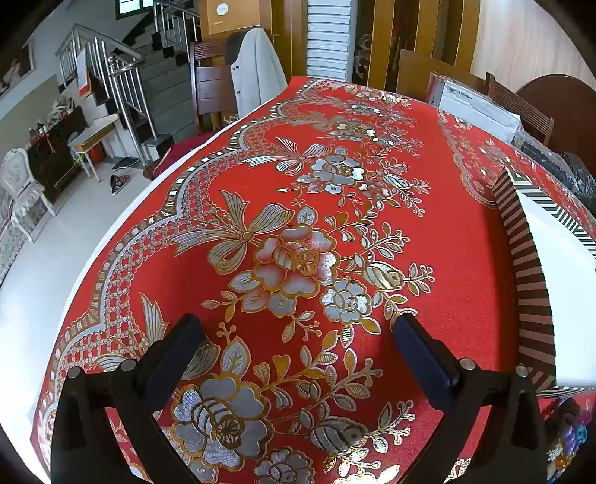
Q1. Can you tell how much farther the camera is from the spot at 125,139 than from the red cloth @ 440,261? Measure in m.
A1. about 1.373 meters

Q2. Can you tell me which is farther away, the spot at 150,117 or the spot at 344,401?
A2. the spot at 150,117

Q3. What's the z-distance of the spot at 205,295 from the camera? Measure in m.
A3. about 0.123 meters

Q4. How much depth separates the spot at 251,239 from the spot at 201,134? Measure in m.
A4. about 0.837 meters

Q5. Can you tell how far the spot at 285,446 is from the camera? Measure in m.
A5. about 0.076 meters

Q6. How distant is the red cloth @ 440,261 from the spot at 205,295? Measure in m.
A6. about 0.153 meters

